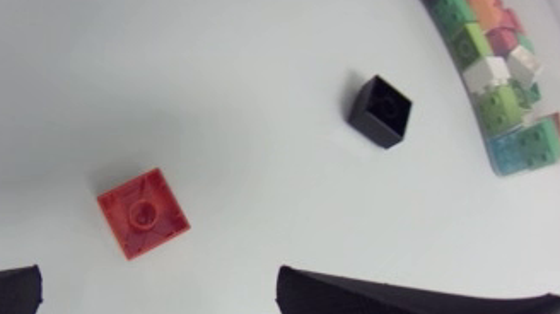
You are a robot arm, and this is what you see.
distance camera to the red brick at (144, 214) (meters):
0.17
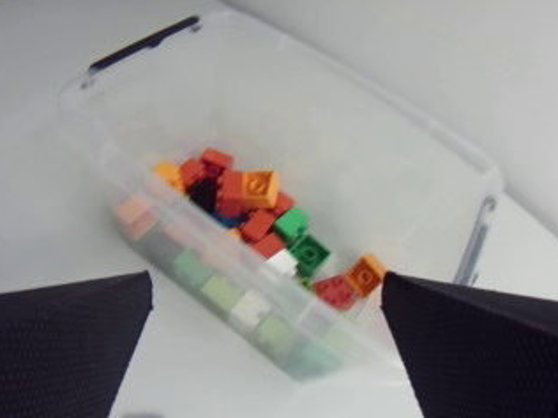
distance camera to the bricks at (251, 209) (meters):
0.39
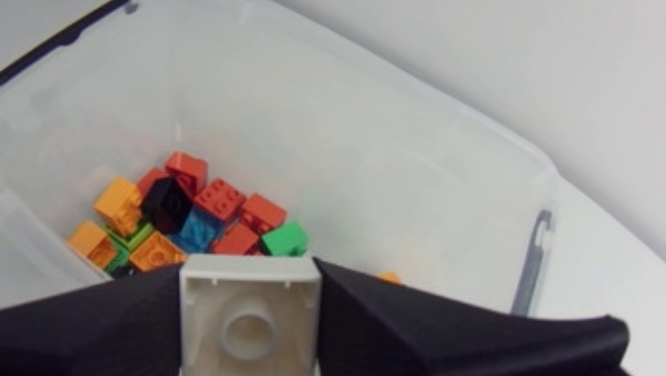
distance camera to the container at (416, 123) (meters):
0.24
